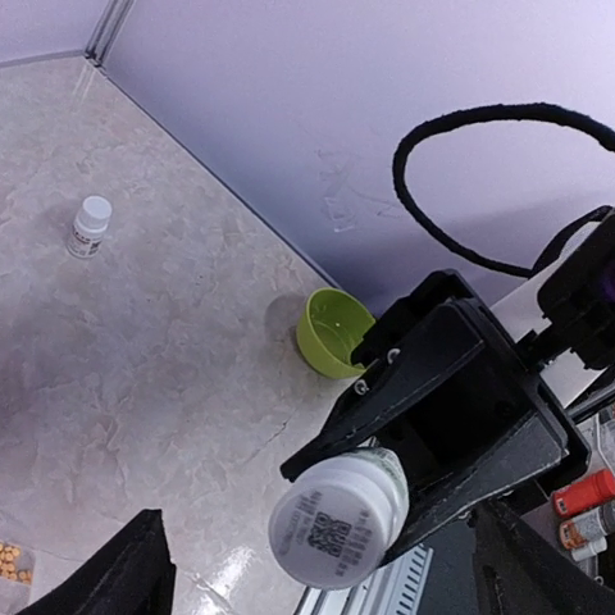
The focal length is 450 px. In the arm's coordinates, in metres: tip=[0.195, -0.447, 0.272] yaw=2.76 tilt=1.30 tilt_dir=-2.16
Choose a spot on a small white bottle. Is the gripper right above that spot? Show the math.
Small white bottle: at (338, 516)
Going straight down, the gripper lands at: (322, 532)
Error right in the picture: about -0.005 m, after correcting for the viewing angle (in raw pixels, the point is right of the landing spot)
Error up in the picture: about -0.001 m
Picture right, in the arm's axes = (cos(yaw), sin(yaw)) = (cos(2.76), sin(2.76)) = (-0.928, 0.372)
Picture up, in the arm's axes = (-sin(yaw), cos(yaw)) = (-0.372, -0.928)
Move = error right * picture right + error up * picture up = -0.005 * (-0.928, 0.372) + (-0.001) * (-0.372, -0.928) = (0.005, -0.001) m
Target = tip + move = (0.195, -0.447) + (0.005, -0.001) = (0.200, -0.448) m
Length of the move = sqrt(0.005^2 + (-0.001)^2) = 0.005 m
Lined up (within 0.02 m)? 0.005 < 0.02, so yes
